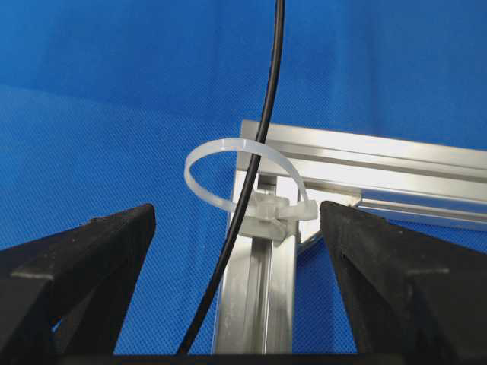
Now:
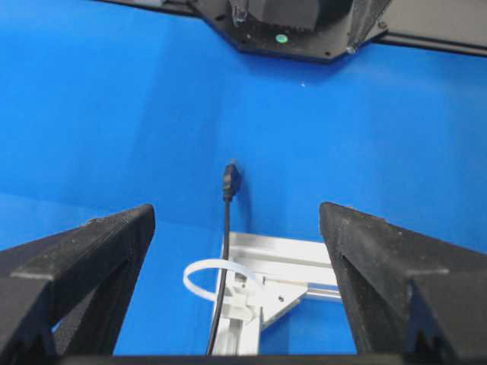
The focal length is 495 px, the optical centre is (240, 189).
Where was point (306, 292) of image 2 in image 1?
[358, 204]
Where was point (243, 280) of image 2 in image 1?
[270, 187]
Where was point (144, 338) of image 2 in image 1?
hidden
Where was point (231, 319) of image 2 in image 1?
[254, 238]
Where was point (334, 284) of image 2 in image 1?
[400, 191]
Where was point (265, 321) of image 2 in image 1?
[302, 242]
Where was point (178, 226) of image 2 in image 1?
[179, 120]
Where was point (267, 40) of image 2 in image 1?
out of view
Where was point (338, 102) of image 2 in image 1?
out of view
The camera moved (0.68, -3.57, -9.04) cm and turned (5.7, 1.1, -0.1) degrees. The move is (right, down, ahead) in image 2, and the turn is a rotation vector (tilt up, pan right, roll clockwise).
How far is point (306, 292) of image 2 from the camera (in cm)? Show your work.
Same point in image 1: (358, 204)
Lens distortion: small
With the camera's turn undone = (358, 204) rotated by (-5.7, -1.1, 0.1) degrees = (349, 254)
Disparity in x = 349 − 306 = 43 px
Pixels from centre = 349 − 240 = 109 px
Depth = (focal length × move right − pixels from centre × move ahead) ÷ disparity = (495 × 0.68 − 109 × (-9.04)) ÷ 43 = (336.6 − (-985.36)) ÷ 43 = 1321.96 ÷ 43 = 30.7 cm
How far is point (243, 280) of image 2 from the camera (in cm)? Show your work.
Same point in image 1: (270, 187)
Lens distortion: small
With the camera's turn undone = (270, 187) rotated by (-5.7, -1.1, 0.1) degrees = (261, 236)
Disparity in y = 236 − 280 = -44 px
Pixels from centre = 236 − 189 = 47 px
Depth = (focal length × move down − pixels from centre × move ahead) ÷ disparity = (495 × (-3.57) − 47 × (-9.04)) ÷ (-44) = (-1767.15 − (-424.88)) ÷ (-44) = -1342.27 ÷ (-44) = 30.5 cm
